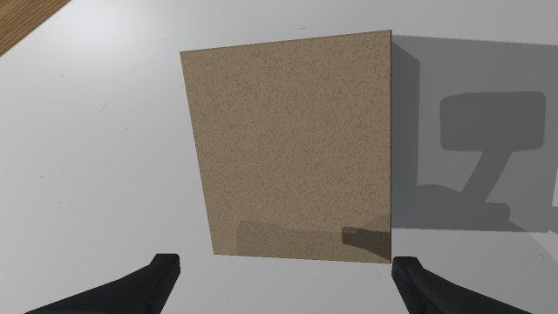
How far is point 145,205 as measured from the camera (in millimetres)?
332

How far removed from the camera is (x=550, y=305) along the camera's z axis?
272 mm

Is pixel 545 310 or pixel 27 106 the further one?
pixel 27 106

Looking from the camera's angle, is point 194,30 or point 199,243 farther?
point 199,243

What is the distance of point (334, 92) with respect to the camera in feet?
0.530

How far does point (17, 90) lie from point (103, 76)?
3.76 inches

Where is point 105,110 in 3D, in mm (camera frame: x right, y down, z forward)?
(-154, -41, 310)

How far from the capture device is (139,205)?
33.3cm

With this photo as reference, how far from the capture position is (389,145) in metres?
0.163

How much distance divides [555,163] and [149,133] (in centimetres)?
31.2

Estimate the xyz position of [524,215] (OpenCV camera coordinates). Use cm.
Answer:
(17.9, 4.2, 25.5)

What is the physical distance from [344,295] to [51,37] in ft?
1.113

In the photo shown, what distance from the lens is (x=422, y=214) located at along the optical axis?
27.3cm

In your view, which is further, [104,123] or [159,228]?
[159,228]

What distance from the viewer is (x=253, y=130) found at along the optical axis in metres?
0.176

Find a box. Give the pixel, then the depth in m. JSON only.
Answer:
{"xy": [296, 146], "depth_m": 0.174}

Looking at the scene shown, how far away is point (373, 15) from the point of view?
238 mm

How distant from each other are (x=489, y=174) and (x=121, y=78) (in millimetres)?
299
